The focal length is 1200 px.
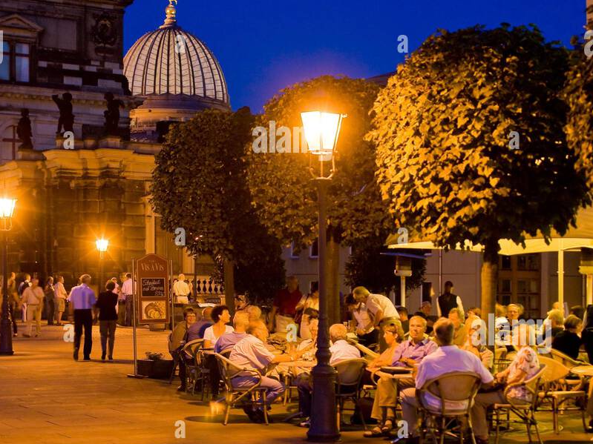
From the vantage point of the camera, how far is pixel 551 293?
147 feet

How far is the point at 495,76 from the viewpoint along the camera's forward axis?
56.4ft

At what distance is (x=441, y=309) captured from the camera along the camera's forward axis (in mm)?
25303

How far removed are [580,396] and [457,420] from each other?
2.94 meters

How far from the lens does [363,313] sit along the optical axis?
22227 millimetres

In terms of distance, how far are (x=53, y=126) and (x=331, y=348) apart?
167ft

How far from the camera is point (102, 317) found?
86.6 feet

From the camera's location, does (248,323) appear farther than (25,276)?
No

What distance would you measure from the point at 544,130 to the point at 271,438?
5977 millimetres

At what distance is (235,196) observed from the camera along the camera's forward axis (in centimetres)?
3324

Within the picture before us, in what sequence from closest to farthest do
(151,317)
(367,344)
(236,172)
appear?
(367,344) → (151,317) → (236,172)

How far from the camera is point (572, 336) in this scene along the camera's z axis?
16.7 meters

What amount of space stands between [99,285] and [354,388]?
28.4 metres

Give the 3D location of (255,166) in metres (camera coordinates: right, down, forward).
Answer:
(-0.89, -1.22, 26.25)

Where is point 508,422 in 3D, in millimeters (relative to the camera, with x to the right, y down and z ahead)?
(2610, 2470, 14959)

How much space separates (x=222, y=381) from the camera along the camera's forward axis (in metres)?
17.3

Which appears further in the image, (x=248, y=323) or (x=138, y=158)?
(x=138, y=158)

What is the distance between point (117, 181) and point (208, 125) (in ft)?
31.5

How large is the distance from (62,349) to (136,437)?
16291mm

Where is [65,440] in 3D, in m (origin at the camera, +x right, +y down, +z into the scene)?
(-2.66, 2.52, 13.97)

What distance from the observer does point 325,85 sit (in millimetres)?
25908

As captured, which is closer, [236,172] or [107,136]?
[236,172]

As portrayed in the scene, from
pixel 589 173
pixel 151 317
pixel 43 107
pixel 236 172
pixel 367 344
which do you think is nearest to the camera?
pixel 589 173
